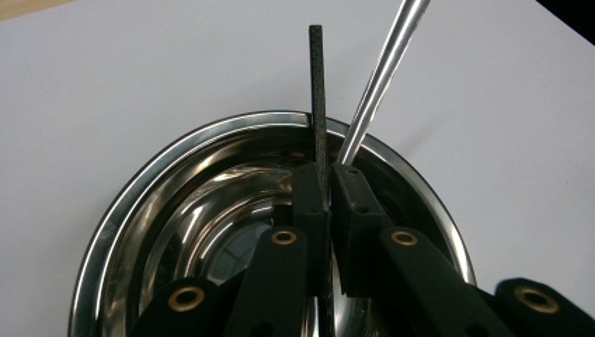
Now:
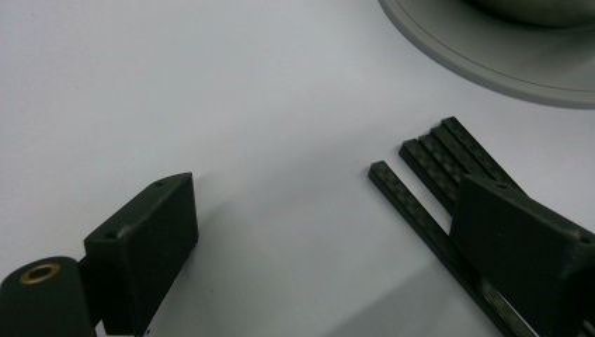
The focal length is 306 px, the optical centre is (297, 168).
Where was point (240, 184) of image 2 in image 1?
out of view
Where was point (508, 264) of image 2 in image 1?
on the gripper
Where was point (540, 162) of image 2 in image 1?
out of view
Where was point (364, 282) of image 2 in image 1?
out of view
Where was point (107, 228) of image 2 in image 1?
on the gripper
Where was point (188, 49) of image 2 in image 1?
out of view
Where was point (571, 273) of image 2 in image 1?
on the gripper
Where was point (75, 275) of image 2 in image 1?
on the gripper
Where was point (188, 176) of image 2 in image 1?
on the gripper
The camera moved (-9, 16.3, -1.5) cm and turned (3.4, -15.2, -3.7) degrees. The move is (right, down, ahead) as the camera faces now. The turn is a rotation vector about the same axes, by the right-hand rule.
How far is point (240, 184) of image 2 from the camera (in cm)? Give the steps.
Same point in image 1: out of view, so can't triangulate
Estimated depth ≈ 10.9 cm
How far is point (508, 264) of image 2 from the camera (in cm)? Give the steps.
Same point in image 1: it moves with the camera, so can't triangulate
Estimated depth ≈ 7.0 cm
